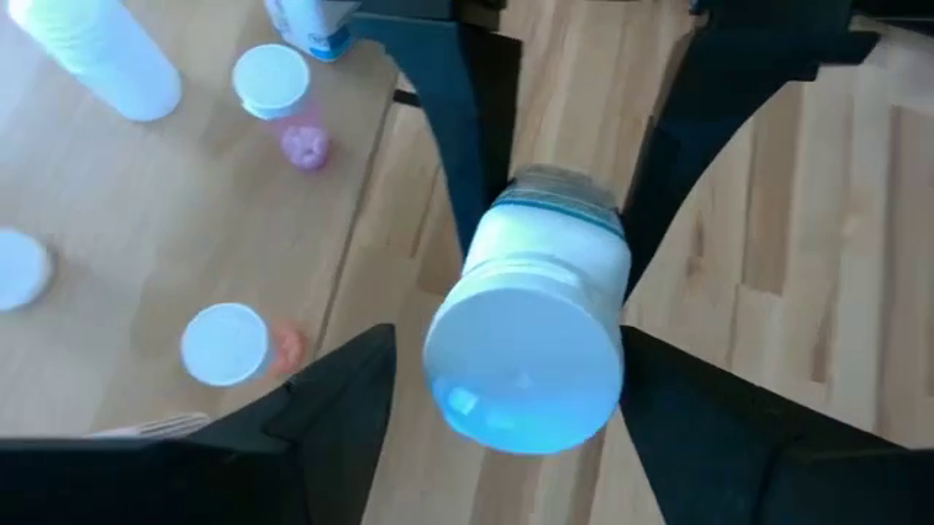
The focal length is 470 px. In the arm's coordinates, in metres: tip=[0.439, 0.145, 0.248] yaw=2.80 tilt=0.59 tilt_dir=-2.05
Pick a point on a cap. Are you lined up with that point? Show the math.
Cap: at (526, 358)
Where the gripper would land: (513, 348)
Gap right in the picture ≈ -0.001 m
Gap up in the picture ≈ -0.003 m
Picture right, in the arm's axes = (cos(yaw), sin(yaw)) = (cos(2.80), sin(2.80)) = (-0.942, 0.335)
Picture up, in the arm's axes = (-sin(yaw), cos(yaw)) = (-0.335, -0.942)
Move = gap right · picture right + gap up · picture up = -0.001 · (-0.942, 0.335) + (-0.003) · (-0.335, -0.942) = (0.002, 0.002) m
New position = tip + move = (0.439, 0.145) + (0.002, 0.002) = (0.441, 0.147) m
Distance to move = √(0.002² + 0.002²) = 0.003 m
Lined up (within 0.02 m)? 0.003 < 0.02, so yes
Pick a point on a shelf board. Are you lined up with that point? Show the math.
Shelf board: at (148, 248)
Where the gripper would land: (513, 348)
Gap right in the picture ≈ -0.147 m
Gap up in the picture ≈ 0.051 m
Picture right, in the arm's axes = (cos(yaw), sin(yaw)) = (cos(2.80), sin(2.80)) = (-0.942, 0.335)
Picture up, in the arm's axes = (-sin(yaw), cos(yaw)) = (-0.335, -0.942)
Move = gap right · picture right + gap up · picture up = -0.147 · (-0.942, 0.335) + 0.051 · (-0.335, -0.942) = (0.121, -0.097) m
New position = tip + move = (0.439, 0.145) + (0.121, -0.097) = (0.560, 0.048) m
Distance to move = √(0.121² + (-0.097)²) = 0.155 m
Lined up (within 0.02 m)? 0.155 ≥ 0.02, so no
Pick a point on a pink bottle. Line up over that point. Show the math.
Pink bottle: at (279, 94)
Where the gripper would land: (513, 348)
Gap right in the picture ≈ -0.075 m
Gap up in the picture ≈ 0.093 m
Picture right, in the arm's axes = (cos(yaw), sin(yaw)) = (cos(2.80), sin(2.80)) = (-0.942, 0.335)
Picture up, in the arm's axes = (-sin(yaw), cos(yaw)) = (-0.335, -0.942)
Move = gap right · picture right + gap up · picture up = -0.075 · (-0.942, 0.335) + 0.093 · (-0.335, -0.942) = (0.039, -0.113) m
New position = tip + move = (0.439, 0.145) + (0.039, -0.113) = (0.478, 0.032) m
Distance to move = √(0.039² + (-0.113)²) = 0.120 m
Lined up before the move (within 0.02 m)? 0.120 ≥ 0.02, so no
